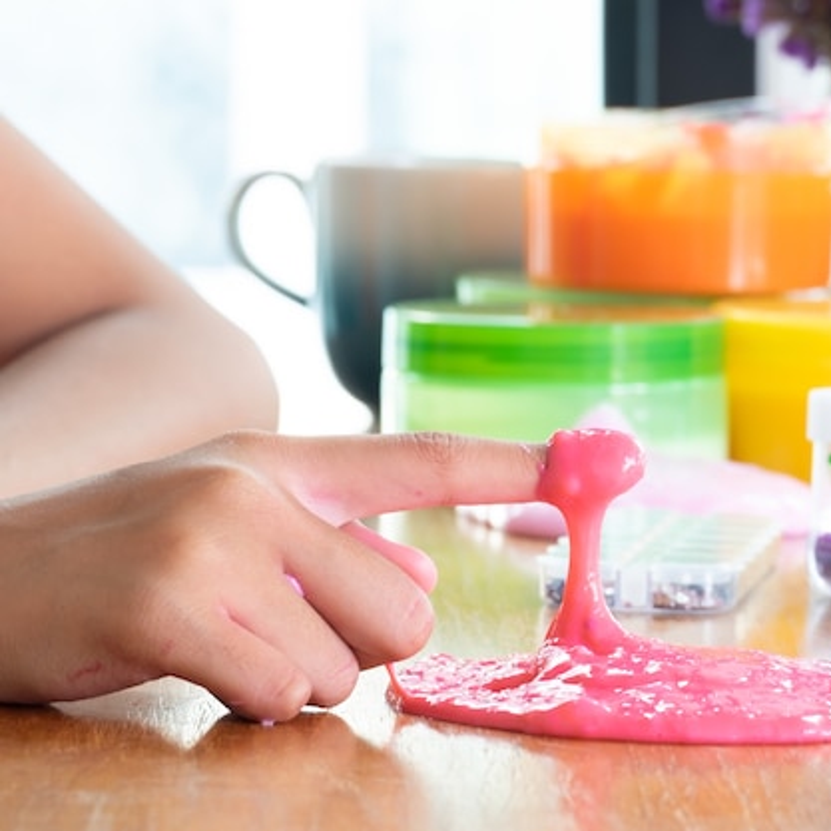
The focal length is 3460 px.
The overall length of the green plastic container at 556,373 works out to 10.5 cm.
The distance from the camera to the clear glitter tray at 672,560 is 90.3 cm.
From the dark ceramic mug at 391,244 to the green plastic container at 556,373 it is 20.4 cm.
